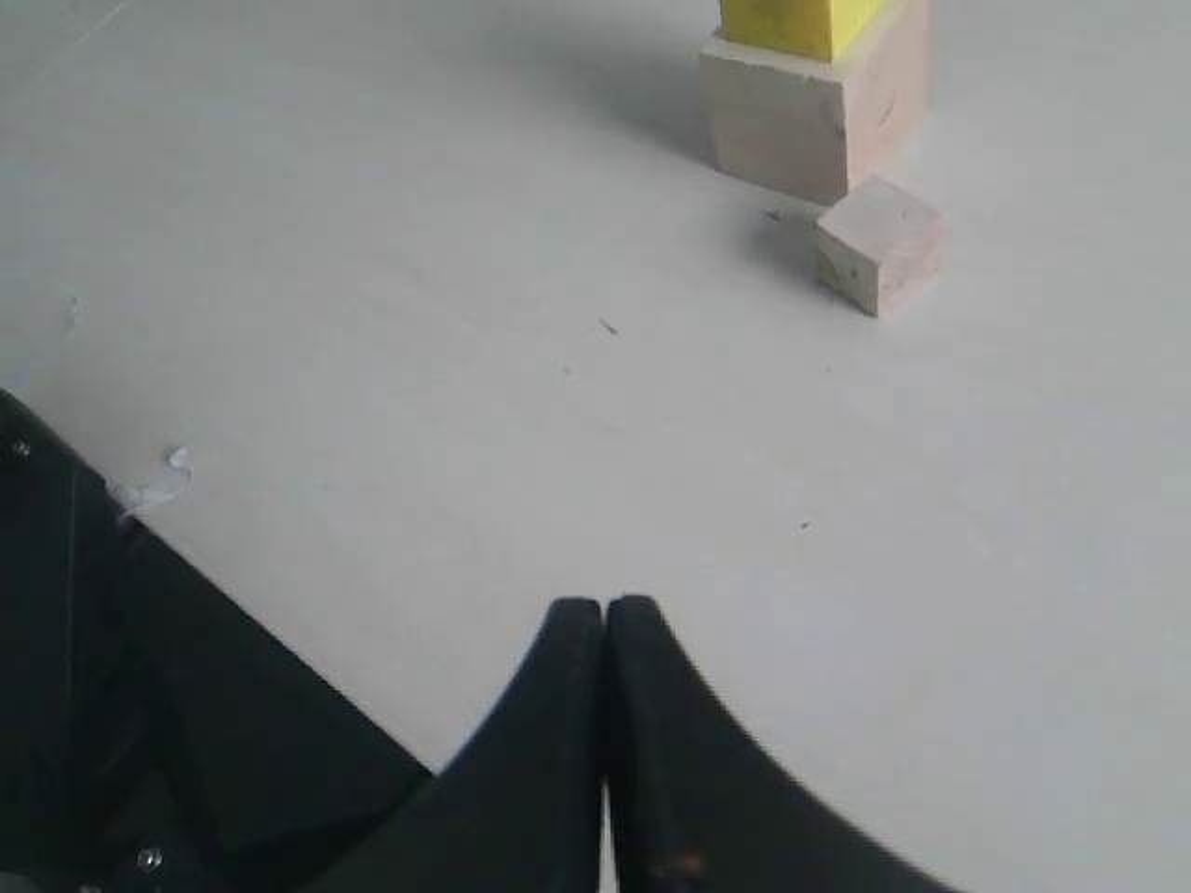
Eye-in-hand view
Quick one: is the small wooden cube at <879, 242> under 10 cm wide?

yep

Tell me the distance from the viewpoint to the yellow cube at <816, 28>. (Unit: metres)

0.411 m

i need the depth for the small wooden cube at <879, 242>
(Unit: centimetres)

41.0 cm

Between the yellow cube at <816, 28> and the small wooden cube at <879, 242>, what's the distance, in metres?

0.099 m

